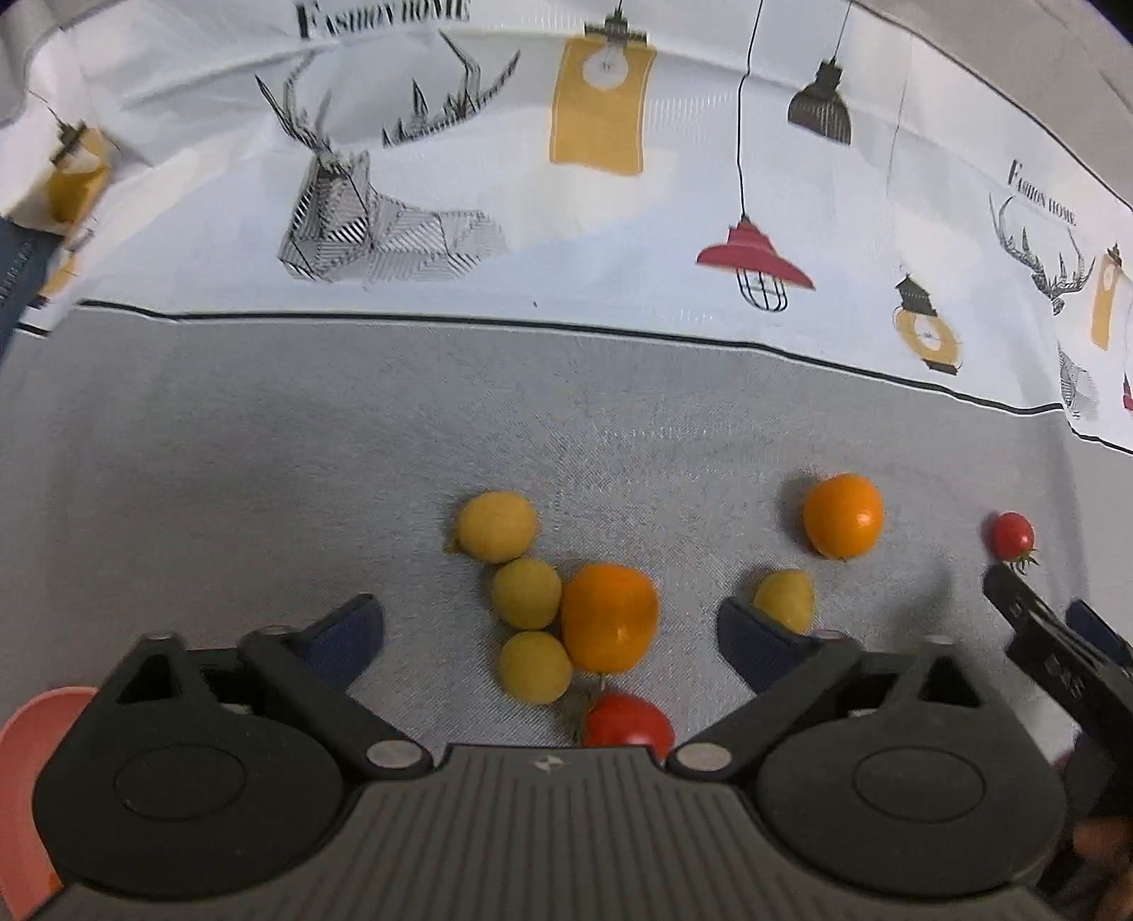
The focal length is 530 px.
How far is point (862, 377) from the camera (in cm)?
26.3
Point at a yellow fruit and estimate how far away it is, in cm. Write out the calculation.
Position in the image: (537, 669)
Opposite edges: (498, 667), (572, 667)
Apparent span = 572 - 498 = 74 px
Physical span ≈ 2.6 cm
Distance from the camera = focal length · physical span / apparent span = 530 · 2.6 / 74 = 18.6 cm
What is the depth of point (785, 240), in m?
0.295
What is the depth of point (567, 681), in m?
0.178
